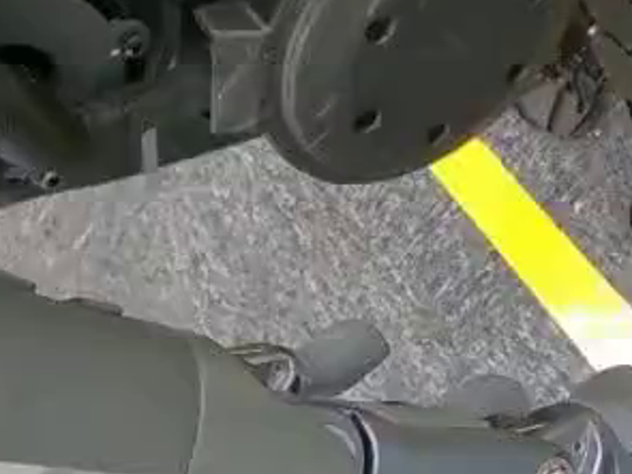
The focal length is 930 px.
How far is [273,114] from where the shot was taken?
0.878ft

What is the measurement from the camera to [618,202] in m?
0.790

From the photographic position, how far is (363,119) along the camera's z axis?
0.283m

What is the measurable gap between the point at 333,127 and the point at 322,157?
0.47 inches

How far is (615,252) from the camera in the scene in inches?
31.09

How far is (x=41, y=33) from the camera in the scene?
0.247 meters

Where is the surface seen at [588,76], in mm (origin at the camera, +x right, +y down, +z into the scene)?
(248, -146, 812)

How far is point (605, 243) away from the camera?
79.7cm

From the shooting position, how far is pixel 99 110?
0.264 m

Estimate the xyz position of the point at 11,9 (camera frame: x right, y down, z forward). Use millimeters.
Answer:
(-73, -56, 238)

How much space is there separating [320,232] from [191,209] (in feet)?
0.734

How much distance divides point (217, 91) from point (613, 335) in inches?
24.08

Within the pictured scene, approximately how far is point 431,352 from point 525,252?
15.1 cm

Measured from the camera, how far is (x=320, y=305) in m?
1.047

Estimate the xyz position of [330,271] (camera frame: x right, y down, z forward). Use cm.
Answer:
(2.0, 3.6, 103.6)

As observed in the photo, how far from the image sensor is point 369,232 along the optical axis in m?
1.003

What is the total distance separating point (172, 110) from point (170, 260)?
969 mm

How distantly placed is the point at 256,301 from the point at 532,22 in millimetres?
850
